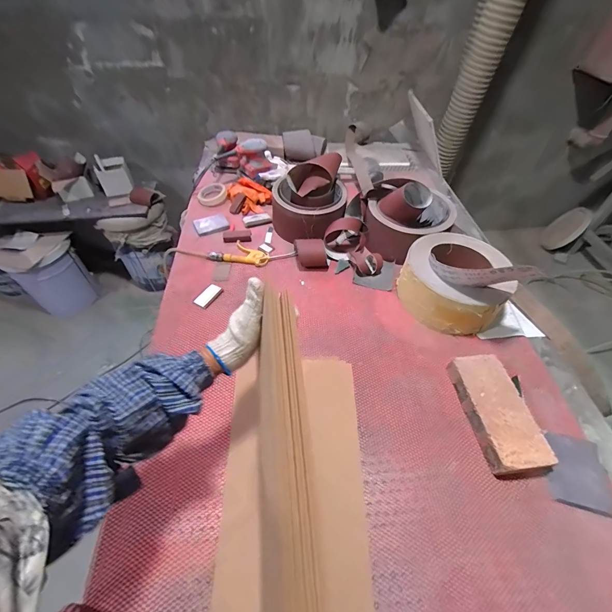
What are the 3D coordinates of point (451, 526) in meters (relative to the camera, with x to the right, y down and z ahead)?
(0.243, 0.366, 0.534)

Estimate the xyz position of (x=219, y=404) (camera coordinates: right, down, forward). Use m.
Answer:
(-0.171, 0.196, 0.636)

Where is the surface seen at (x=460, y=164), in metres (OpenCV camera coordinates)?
(0.890, -0.815, 1.844)

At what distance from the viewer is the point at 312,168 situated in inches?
38.25

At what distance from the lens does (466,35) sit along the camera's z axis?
4.414 feet

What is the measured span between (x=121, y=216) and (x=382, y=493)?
139.8 centimetres

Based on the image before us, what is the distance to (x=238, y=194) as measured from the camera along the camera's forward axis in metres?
1.06

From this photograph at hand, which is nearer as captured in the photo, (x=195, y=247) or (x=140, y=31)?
(x=195, y=247)

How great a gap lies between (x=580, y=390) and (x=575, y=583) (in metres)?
0.39

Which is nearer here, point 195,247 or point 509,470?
point 509,470

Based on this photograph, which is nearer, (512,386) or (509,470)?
(509,470)

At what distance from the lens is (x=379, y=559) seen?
0.50m

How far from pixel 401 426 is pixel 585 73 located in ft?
5.70

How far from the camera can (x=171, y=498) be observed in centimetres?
54.3

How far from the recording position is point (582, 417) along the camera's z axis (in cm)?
66.5

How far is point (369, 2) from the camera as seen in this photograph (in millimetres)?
1260

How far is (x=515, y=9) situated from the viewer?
1092mm

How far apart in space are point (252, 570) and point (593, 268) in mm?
2407

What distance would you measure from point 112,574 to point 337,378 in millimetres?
465

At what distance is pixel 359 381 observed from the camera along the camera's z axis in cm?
69.0

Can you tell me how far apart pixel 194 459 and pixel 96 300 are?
5.008 feet

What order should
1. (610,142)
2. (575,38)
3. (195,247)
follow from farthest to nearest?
(610,142) → (575,38) → (195,247)

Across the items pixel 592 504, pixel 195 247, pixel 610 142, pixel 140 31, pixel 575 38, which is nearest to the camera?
pixel 592 504
